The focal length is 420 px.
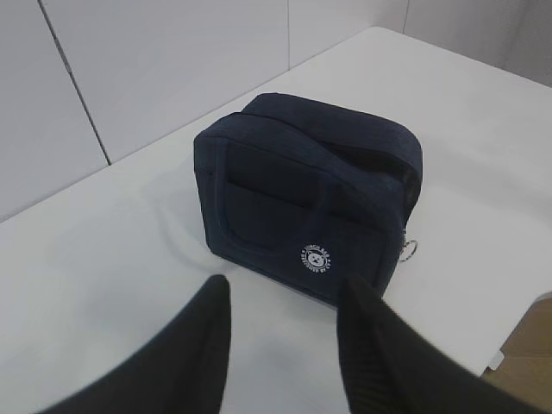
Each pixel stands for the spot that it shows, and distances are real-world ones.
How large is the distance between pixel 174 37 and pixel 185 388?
0.621 m

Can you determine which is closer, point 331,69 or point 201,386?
point 201,386

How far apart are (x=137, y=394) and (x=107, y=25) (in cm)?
56.8

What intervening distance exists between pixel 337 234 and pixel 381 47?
0.634m

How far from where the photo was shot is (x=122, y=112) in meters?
0.625

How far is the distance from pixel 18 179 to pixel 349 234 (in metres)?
0.448

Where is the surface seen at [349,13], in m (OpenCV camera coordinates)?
(0.152, -0.371, 0.882)

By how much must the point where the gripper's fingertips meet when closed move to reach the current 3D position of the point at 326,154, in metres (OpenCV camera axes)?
(0.044, -0.067, 0.270)

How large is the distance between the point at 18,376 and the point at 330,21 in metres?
0.769

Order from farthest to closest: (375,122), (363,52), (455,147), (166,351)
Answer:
(363,52)
(455,147)
(375,122)
(166,351)

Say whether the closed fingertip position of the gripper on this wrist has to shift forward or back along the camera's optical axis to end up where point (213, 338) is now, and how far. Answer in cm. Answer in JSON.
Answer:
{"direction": "back", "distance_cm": 2.6}

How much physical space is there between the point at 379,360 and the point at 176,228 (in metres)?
0.524

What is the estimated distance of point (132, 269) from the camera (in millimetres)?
536

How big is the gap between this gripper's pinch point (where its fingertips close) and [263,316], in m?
0.384

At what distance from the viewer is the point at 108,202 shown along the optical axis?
0.615 metres

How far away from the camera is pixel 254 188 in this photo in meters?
0.420

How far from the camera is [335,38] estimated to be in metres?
0.892

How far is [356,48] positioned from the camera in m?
0.908

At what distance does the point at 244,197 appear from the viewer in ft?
1.422

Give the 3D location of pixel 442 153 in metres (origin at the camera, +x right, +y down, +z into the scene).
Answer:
(0.262, -0.062, 0.672)

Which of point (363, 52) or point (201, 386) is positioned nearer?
point (201, 386)

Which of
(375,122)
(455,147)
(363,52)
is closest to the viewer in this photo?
(375,122)

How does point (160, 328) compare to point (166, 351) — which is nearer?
point (166, 351)

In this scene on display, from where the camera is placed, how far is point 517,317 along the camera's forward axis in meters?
0.483

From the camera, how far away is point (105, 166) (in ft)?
2.165

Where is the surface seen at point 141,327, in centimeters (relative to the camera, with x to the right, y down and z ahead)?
(-15.2, 15.2, 48.4)

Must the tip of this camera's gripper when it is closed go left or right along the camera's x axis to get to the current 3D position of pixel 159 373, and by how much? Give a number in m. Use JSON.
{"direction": "left", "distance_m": 0.022}
